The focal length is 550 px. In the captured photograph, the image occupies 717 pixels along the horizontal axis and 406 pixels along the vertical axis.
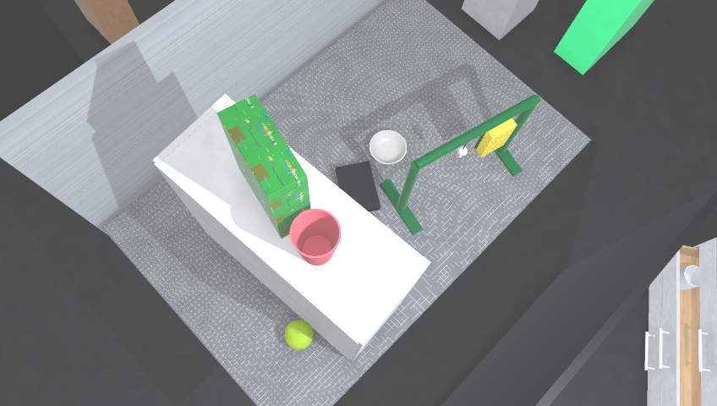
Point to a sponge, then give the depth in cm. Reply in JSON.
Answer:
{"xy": [495, 138], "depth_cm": 123.0}

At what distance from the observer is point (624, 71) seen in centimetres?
254.7

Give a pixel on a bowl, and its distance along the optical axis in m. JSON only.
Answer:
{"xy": [388, 146], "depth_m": 1.494}

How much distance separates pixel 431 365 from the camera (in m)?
2.075

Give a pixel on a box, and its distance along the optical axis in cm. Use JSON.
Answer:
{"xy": [358, 184], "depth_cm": 142.6}

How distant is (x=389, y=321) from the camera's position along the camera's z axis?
1.344 m

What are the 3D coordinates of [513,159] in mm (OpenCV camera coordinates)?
(418, -117, 1490)

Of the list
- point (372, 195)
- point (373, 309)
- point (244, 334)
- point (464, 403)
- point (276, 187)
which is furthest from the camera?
point (464, 403)

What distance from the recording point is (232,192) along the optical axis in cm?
97.0

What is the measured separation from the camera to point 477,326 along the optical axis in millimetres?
2130

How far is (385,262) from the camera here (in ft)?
3.086

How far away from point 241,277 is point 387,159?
1.606ft

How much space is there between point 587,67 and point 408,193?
158.5 centimetres

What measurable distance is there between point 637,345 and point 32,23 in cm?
242.8

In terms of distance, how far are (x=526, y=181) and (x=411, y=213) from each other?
331mm

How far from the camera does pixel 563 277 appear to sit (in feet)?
6.851

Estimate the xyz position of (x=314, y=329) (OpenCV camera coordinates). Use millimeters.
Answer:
(-104, 302, 1322)

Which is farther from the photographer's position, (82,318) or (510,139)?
(82,318)

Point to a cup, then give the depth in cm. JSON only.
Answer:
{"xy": [315, 235], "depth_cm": 94.7}

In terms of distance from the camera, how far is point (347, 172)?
143.6 centimetres

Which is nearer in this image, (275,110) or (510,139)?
(510,139)
